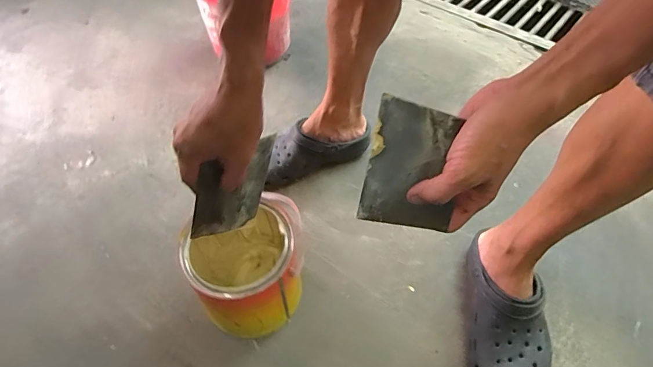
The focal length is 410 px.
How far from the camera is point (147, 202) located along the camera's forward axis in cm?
78.3

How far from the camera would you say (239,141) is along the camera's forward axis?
15.63 inches

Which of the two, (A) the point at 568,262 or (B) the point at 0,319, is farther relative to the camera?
(A) the point at 568,262

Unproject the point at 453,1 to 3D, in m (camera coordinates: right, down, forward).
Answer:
(0.412, -0.590, 1.319)

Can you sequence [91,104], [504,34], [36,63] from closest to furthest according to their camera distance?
[91,104] < [36,63] < [504,34]

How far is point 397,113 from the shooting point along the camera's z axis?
0.368 metres

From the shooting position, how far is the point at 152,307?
25.89 inches

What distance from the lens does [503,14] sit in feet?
4.158

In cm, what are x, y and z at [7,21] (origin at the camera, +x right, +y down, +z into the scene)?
(-91.6, -46.7, 117.1)

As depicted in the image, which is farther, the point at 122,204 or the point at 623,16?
the point at 122,204

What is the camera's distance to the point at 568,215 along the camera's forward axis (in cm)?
52.5

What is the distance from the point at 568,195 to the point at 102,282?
0.713 meters

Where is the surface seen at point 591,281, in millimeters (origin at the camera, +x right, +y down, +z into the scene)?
(461, 170, 710)

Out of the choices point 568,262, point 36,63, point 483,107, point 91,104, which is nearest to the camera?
point 483,107

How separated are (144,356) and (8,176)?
50.7 cm

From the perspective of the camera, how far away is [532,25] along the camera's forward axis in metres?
1.227

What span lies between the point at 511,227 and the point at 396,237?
0.641 ft

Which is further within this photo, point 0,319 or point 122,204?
point 122,204

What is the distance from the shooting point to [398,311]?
66.4 centimetres

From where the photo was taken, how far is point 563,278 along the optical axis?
0.703 m

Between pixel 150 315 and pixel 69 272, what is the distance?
17.2 cm

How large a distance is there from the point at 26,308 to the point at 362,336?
1.773 ft

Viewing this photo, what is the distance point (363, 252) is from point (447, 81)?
1.727 ft
